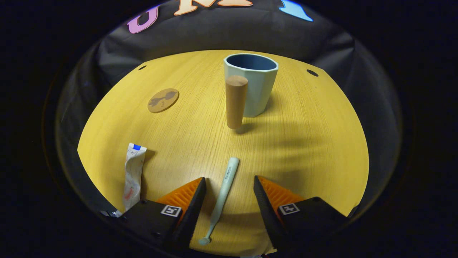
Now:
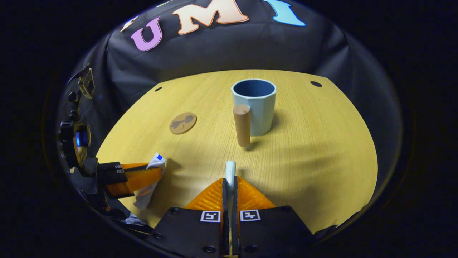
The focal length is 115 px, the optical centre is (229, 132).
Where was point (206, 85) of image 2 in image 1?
[193, 62]
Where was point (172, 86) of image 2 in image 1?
[157, 64]
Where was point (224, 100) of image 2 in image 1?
[212, 76]
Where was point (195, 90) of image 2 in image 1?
[180, 67]
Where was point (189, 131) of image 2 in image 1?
[168, 109]
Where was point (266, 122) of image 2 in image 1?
[262, 102]
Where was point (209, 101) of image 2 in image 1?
[195, 77]
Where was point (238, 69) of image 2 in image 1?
[230, 49]
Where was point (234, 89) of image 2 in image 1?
[228, 60]
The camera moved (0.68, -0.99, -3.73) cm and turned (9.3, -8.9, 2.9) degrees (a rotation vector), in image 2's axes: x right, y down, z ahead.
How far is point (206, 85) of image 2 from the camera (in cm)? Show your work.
Match in image 1: (193, 62)
Lens distortion: too large to triangulate
Depth: about 45.2 cm
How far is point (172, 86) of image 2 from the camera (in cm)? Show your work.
Match in image 1: (157, 64)
Lens distortion: too large to triangulate
Depth: about 54.6 cm
